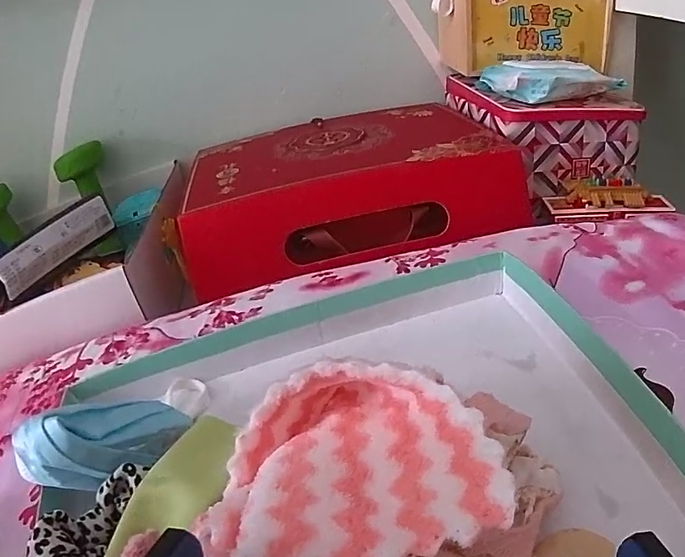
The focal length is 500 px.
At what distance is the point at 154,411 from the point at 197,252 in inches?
8.88

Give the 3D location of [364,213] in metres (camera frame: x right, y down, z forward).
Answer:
(0.019, -0.060, 0.455)

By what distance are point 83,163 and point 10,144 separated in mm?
156

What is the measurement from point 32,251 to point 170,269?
0.499 ft

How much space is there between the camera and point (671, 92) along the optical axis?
0.696m

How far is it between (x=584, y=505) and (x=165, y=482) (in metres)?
0.178

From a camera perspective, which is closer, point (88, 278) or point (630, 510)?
point (630, 510)

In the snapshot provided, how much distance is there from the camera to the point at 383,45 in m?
0.631

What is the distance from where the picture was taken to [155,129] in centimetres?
63.3

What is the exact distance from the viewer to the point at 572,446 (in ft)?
0.669

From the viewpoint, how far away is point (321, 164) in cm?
48.1

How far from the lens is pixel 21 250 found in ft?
1.323

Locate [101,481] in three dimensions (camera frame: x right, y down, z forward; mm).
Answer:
(-116, 87, 200)

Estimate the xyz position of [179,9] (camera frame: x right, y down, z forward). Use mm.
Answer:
(-218, -362, 562)

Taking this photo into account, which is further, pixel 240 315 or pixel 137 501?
pixel 240 315

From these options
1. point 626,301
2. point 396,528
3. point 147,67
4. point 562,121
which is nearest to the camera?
point 396,528

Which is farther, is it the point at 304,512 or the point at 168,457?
the point at 168,457

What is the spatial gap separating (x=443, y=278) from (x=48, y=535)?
0.845 feet

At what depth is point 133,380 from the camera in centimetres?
28.5

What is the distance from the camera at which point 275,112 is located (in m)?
0.654

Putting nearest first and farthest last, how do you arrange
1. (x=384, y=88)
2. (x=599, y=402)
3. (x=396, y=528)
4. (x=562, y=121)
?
(x=396, y=528) → (x=599, y=402) → (x=562, y=121) → (x=384, y=88)

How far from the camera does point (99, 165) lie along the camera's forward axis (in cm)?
63.5

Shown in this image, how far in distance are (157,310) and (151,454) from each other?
242 mm
